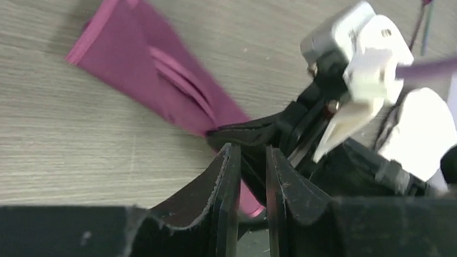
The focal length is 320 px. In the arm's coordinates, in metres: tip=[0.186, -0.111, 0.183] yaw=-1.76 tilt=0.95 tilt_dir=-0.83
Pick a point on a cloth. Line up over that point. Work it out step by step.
Cloth: at (128, 47)
Going straight down, the gripper lands at: (123, 106)
Gap right in the picture ~ -0.004 m
Gap up in the picture ~ 0.050 m
Picture right, in the arm's axes = (cos(yaw), sin(yaw)) = (cos(-1.76), sin(-1.76)) = (-0.188, -0.982)
Picture up, in the arm's axes = (-sin(yaw), cos(yaw)) = (0.982, -0.188)
Move = gap right * picture right + gap up * picture up = -0.004 * (-0.188, -0.982) + 0.050 * (0.982, -0.188) = (0.050, -0.005) m
New position = tip + move = (0.186, -0.111) + (0.050, -0.005) = (0.236, -0.116) m
Length of the move = sqrt(0.050**2 + (-0.005)**2) = 0.050 m
Lined up before the move (within 0.02 m)? 0.050 >= 0.02, so no
